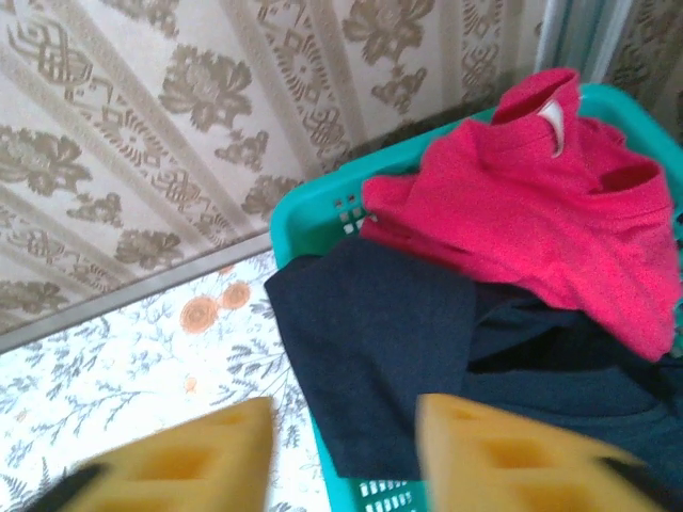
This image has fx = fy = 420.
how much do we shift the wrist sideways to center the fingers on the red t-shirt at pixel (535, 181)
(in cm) right: 11.4 centimeters
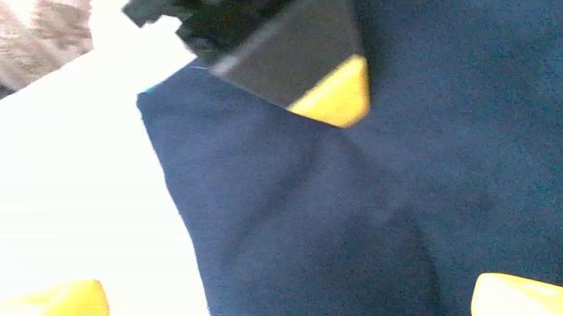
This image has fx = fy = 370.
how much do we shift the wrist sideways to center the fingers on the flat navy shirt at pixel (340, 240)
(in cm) right: 2.6 centimeters
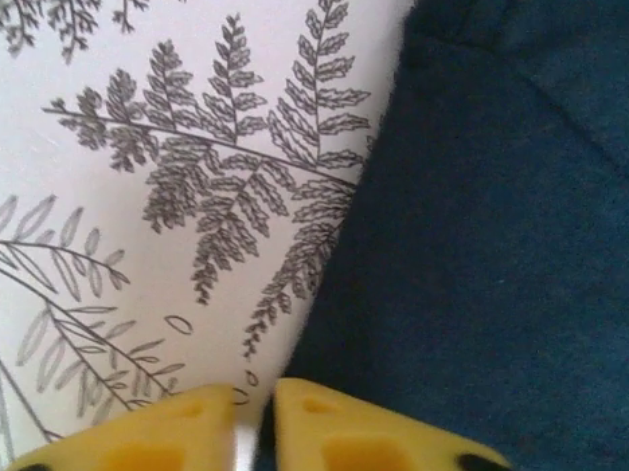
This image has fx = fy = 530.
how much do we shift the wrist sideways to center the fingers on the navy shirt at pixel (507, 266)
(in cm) right: 4.7 centimeters
